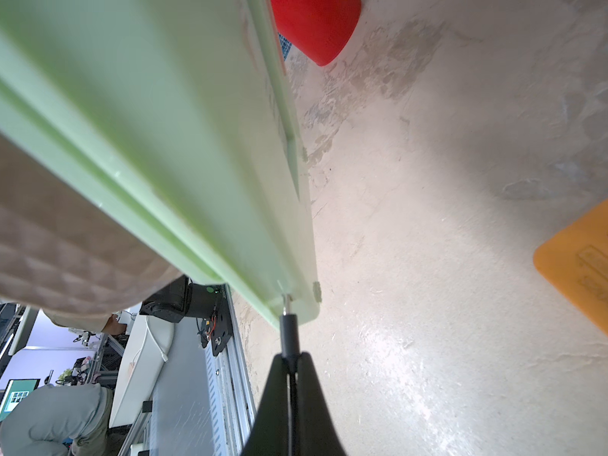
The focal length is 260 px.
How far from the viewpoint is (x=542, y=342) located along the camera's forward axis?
0.16m

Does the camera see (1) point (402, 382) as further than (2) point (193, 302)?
No

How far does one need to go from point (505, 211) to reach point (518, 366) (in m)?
0.09

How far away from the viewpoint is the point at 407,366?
0.21 m

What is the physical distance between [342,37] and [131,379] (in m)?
0.94

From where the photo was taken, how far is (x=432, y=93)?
0.26m

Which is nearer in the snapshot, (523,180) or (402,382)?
(523,180)

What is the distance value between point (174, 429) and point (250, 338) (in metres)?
0.36

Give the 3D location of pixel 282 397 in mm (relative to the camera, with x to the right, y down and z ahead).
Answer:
(-6, 45, 73)

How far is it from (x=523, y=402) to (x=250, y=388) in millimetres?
334

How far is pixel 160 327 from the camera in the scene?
2.411ft

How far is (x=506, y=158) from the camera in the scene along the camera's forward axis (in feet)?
0.63

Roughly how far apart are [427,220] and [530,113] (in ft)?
0.32

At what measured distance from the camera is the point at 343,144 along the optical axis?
348 mm

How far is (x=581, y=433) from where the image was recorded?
13.7cm

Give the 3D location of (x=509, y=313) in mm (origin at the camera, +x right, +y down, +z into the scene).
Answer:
(132, 51, 171)

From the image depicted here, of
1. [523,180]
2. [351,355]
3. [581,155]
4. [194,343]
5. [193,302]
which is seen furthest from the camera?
[194,343]

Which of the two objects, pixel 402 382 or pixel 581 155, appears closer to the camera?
pixel 581 155

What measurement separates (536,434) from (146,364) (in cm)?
86.4

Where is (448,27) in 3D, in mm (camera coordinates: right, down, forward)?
(144, -188, 261)

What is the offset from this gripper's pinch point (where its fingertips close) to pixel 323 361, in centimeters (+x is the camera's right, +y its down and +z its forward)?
(2.4, 8.6, 18.7)

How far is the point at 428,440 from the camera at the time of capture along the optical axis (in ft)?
0.62

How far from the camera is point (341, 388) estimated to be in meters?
0.26

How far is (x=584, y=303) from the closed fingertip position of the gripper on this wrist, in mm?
139

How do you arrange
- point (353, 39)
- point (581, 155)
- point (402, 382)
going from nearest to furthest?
1. point (581, 155)
2. point (402, 382)
3. point (353, 39)

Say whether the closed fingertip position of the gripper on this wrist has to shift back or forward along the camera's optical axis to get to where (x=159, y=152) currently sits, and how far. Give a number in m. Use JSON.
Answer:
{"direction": "back", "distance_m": 0.048}

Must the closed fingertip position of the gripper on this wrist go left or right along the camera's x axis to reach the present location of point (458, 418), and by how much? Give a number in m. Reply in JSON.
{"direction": "right", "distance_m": 0.107}
